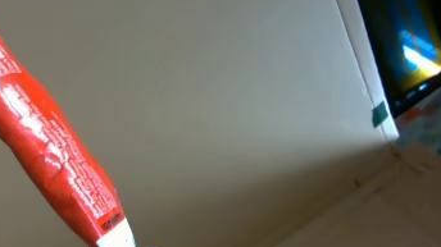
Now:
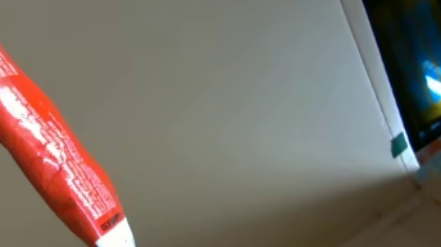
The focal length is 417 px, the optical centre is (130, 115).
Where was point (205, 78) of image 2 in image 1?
[185, 49]
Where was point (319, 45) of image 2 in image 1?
[302, 13]
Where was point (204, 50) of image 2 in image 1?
[184, 19]
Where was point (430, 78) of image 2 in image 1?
[407, 48]
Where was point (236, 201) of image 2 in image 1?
[218, 174]
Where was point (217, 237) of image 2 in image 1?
[198, 210]
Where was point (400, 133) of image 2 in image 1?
[381, 102]
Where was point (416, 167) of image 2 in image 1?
[395, 135]
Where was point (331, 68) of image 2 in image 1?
[314, 37]
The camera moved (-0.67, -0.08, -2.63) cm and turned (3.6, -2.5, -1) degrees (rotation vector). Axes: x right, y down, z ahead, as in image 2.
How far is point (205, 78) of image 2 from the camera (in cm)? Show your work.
In image 1: (185, 49)
Lens distortion: small
With the camera's turn undone = (185, 49) rotated by (-3.6, 2.5, 1) degrees = (204, 76)
Parallax in y = 76 - 78 = -2 px, too small to triangulate
Depth: about 65.5 cm
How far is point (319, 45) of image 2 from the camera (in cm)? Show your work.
In image 1: (302, 13)
Lens distortion: small
With the camera's turn undone = (302, 13) rotated by (-3.6, 2.5, 1) degrees = (323, 42)
Parallax in x = 323 - 319 = 4 px, too small to triangulate
Depth: about 66.7 cm
